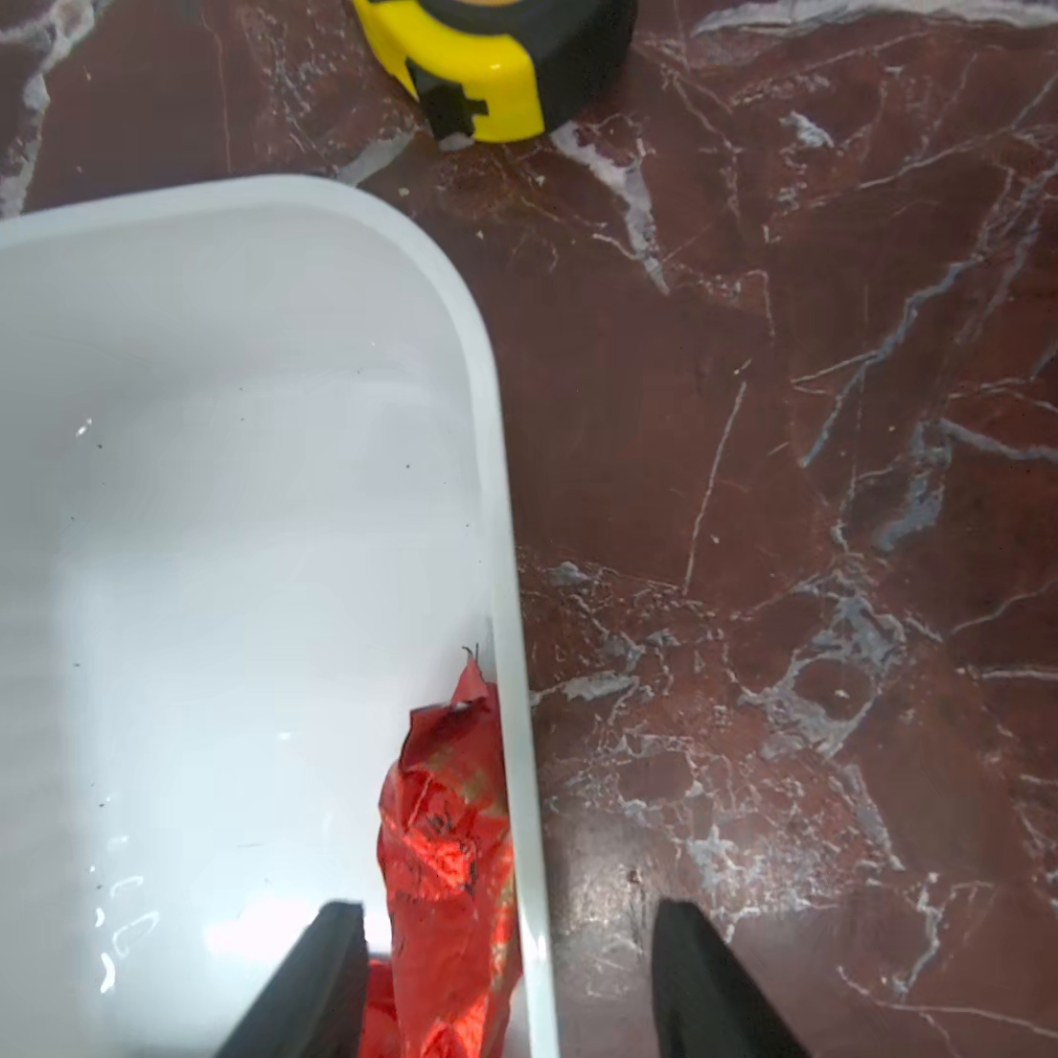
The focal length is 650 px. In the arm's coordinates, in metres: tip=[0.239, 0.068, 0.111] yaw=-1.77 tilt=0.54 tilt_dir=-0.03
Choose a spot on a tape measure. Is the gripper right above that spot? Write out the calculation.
Tape measure: pixel (497, 65)
Spot straight below the gripper: (525, 847)
Error right in the picture ≈ -0.009 m
Error up in the picture ≈ 0.176 m
Picture right, in the arm's axes = (cos(yaw), sin(yaw)) = (cos(-1.77), sin(-1.77)) = (-0.198, -0.980)
Picture up, in the arm's axes = (-sin(yaw), cos(yaw)) = (0.980, -0.198)
Move = error right * picture right + error up * picture up = -0.009 * (-0.198, -0.980) + 0.176 * (0.980, -0.198) = (0.174, -0.026) m
Target = tip + move = (0.239, 0.068) + (0.174, -0.026) = (0.413, 0.042) m
Distance to move = sqrt(0.174^2 + (-0.026)^2) = 0.176 m
Lined up (within 0.02 m)? 0.176 >= 0.02, so no
